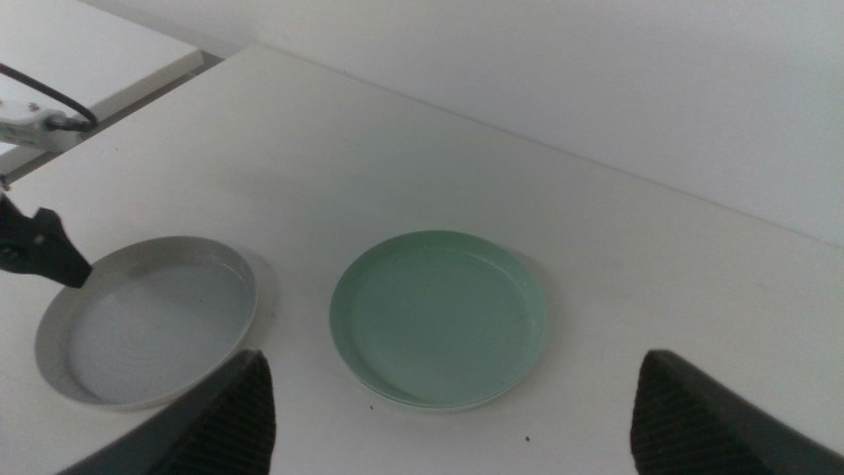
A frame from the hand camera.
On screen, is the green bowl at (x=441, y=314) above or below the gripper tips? above
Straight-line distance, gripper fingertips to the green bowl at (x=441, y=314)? about 42.0 cm
